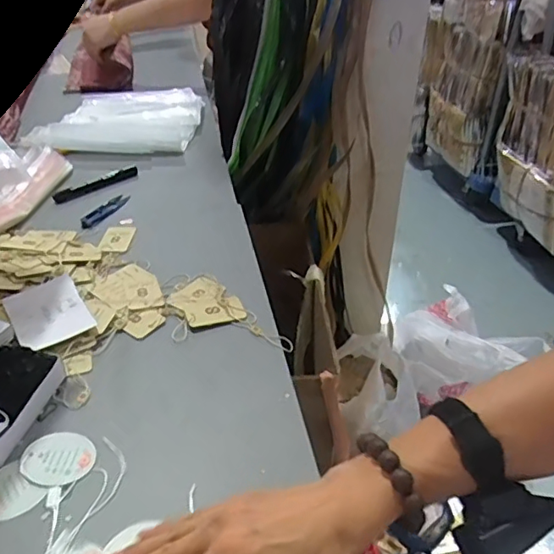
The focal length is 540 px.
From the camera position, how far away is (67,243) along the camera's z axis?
69.5cm

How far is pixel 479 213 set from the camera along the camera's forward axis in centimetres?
206.4

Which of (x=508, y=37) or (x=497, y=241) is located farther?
(x=497, y=241)

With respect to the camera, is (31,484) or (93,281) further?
(93,281)

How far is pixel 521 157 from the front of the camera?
63.81 inches

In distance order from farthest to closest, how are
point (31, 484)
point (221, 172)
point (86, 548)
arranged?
point (221, 172) → point (31, 484) → point (86, 548)

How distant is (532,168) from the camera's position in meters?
1.584

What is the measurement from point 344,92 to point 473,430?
0.700 m

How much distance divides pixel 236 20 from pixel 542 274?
1.338 metres

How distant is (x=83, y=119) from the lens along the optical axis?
40.41 inches

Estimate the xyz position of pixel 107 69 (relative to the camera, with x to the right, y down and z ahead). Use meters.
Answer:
(-0.381, -0.466, 1.211)

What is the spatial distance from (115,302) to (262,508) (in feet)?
1.085

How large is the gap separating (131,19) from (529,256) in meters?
1.426

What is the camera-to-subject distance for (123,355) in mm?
548

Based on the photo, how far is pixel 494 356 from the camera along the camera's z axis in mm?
1188

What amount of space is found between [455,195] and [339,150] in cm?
135.9

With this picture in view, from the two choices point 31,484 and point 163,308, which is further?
point 163,308

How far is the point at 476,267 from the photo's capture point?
76.76 inches

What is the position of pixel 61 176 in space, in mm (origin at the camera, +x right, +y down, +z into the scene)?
(-344, -160, 861)

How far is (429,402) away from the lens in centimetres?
127.3

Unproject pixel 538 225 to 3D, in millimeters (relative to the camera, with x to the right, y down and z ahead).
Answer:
(780, -153, 1612)

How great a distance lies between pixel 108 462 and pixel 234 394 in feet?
0.413

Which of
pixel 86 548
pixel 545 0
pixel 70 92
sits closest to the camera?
pixel 86 548
